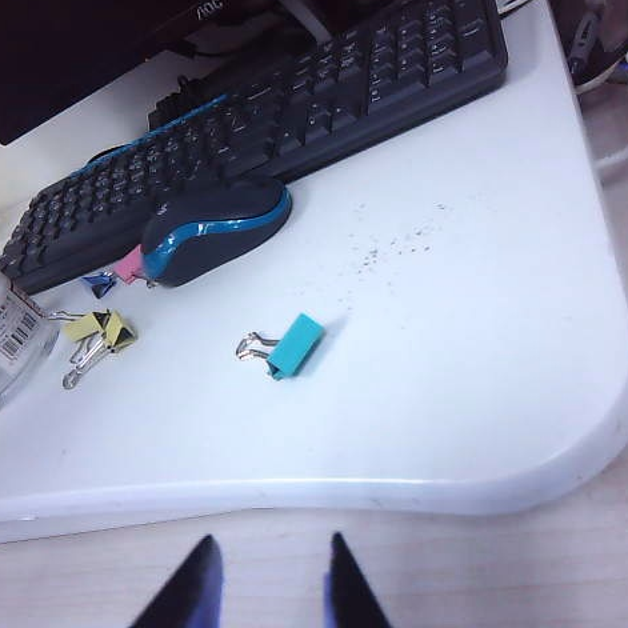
Drag the keyboard at pixel <428, 54> horizontally toward the nearest side edge of the frame. Which of its sides is at the back, left or right?
Left
To close the sideways distance to the blue mouse, should the arm shift right or left as seen by the wrist camera?
Left
Measuring sideways from the blue mouse, which edge of the frame, left or right, could a ruler reach in the shortest distance?
Left
If this photo were flipped top to bottom, which half would the part of the keyboard at pixel <428, 54> appear in, right or left?
Right
